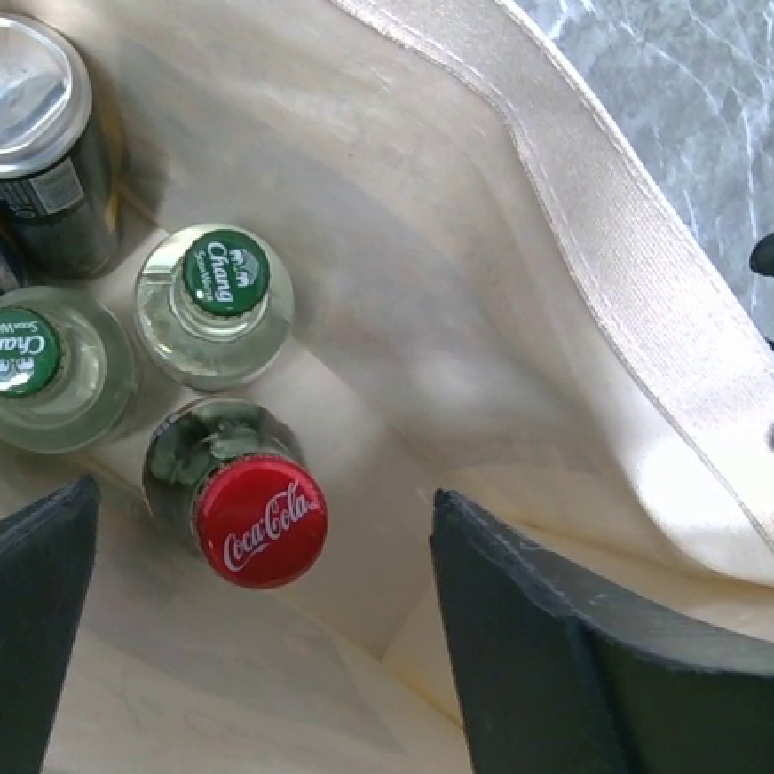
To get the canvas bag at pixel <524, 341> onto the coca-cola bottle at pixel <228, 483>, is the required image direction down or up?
Down
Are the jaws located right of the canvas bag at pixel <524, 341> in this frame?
Nope
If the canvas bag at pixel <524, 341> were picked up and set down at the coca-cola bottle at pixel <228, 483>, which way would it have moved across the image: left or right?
Left
